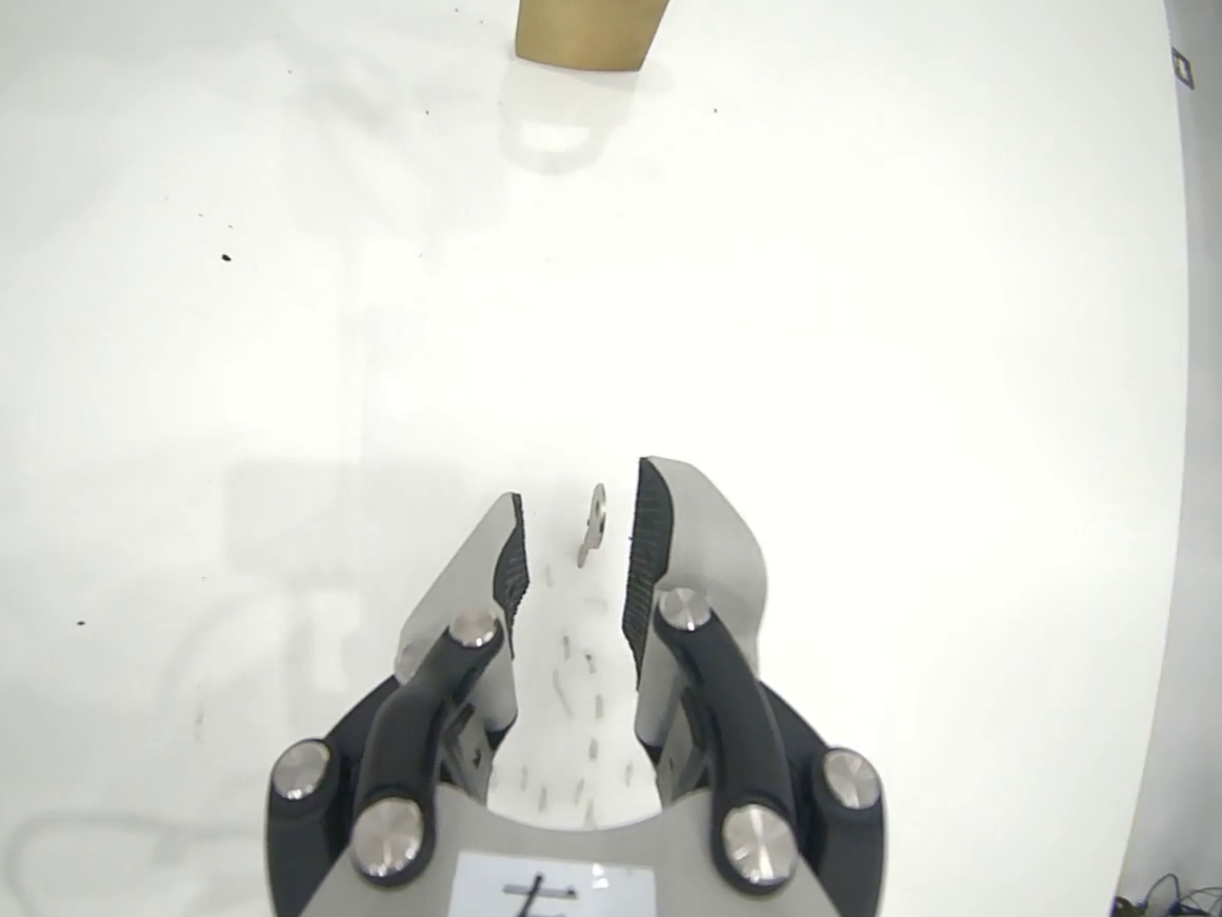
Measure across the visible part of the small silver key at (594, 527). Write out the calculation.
Physical size ≈ 2.4 cm
Edges: (587, 558), (605, 487)
Size in pixels = √((605 − 587)² + (558 − 487)²) = 73 px
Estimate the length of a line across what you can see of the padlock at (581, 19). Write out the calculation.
Physical size ≈ 4.6 cm
Edges: (517, 19), (661, 19)
Size in pixels = 661 − 517 = 144 px
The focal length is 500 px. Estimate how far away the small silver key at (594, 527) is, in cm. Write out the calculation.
Distance = focal length × physical size / size in pixels = 500 × 2.4 / 73 = 16.4 cm
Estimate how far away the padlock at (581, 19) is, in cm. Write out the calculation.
Distance = focal length × physical size / size in pixels = 500 × 4.6 / 144 = 16.0 cm
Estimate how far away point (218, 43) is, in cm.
14.8
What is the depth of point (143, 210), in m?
0.145
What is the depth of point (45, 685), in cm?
13.8
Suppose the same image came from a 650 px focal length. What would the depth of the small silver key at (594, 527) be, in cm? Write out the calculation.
Distance = focal length × physical size / size in pixels = 650 × 2.4 / 73 = 21.4 cm
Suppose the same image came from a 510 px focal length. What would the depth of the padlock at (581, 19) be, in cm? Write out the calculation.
Distance = focal length × physical size / size in pixels = 510 × 4.6 / 144 = 16.3 cm
